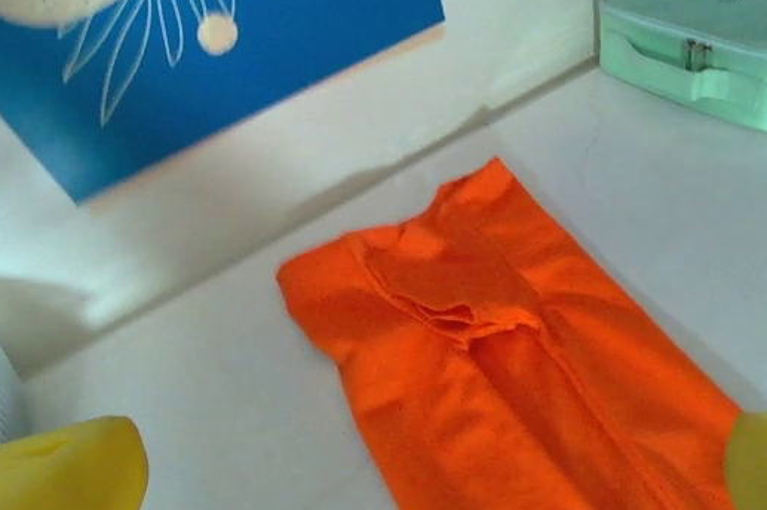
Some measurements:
Say how far the tool tip is from the orange t-shirt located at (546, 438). Report lengths in centimetres. Number only.
Answer:
34.4
